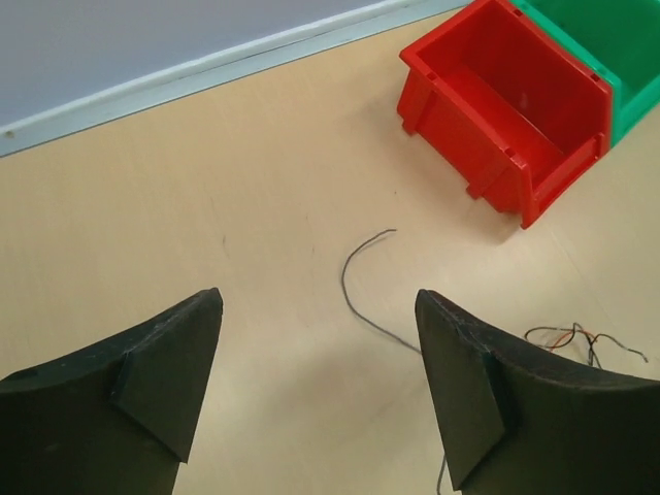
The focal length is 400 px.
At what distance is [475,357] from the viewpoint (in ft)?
0.289

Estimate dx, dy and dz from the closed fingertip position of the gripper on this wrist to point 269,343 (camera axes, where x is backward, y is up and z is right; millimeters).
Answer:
(-187, -59, -47)

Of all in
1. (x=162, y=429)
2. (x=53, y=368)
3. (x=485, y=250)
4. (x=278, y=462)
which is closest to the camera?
(x=53, y=368)

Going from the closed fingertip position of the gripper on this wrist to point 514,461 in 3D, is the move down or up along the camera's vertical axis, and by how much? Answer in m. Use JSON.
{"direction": "down", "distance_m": 0.021}

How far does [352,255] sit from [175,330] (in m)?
0.262

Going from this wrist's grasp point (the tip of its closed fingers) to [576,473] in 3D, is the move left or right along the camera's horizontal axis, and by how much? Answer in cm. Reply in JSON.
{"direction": "right", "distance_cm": 4.1}

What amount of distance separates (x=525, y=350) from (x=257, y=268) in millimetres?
288

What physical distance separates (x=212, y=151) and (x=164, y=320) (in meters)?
0.305

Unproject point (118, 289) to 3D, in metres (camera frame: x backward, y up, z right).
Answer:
(-0.342, -0.031, -0.184)

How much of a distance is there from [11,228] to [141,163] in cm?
12.4

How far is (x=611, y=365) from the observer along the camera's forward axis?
0.347m

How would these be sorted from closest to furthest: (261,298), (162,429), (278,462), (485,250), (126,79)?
(162,429) < (278,462) < (261,298) < (485,250) < (126,79)

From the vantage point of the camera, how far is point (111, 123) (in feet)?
1.274

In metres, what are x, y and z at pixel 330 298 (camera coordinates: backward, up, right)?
(-0.350, -0.039, -0.002)

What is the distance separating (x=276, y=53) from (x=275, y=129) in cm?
9.8

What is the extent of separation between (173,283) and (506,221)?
12.15 inches

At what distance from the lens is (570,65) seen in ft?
1.115

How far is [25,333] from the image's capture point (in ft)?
1.077

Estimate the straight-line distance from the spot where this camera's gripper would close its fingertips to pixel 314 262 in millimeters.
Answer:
210

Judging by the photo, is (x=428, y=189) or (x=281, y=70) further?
(x=281, y=70)

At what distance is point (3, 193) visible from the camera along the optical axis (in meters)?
0.362

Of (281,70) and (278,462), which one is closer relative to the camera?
(278,462)

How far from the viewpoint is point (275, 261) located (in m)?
0.357

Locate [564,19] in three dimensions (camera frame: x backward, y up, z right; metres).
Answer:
(-0.438, 0.257, 0.254)

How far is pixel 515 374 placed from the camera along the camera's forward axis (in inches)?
2.84

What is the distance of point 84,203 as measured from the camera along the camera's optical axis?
1.190ft

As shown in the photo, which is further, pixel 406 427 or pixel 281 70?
pixel 281 70
